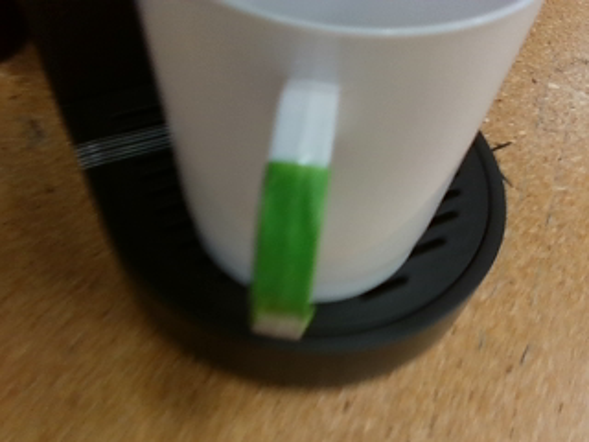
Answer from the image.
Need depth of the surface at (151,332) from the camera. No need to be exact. 16 cm
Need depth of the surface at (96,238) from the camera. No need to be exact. 18 cm
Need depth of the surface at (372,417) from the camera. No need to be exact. 15 cm
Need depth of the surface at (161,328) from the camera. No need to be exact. 16 cm
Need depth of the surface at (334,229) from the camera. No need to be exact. 11 cm
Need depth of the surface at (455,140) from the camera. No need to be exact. 10 cm
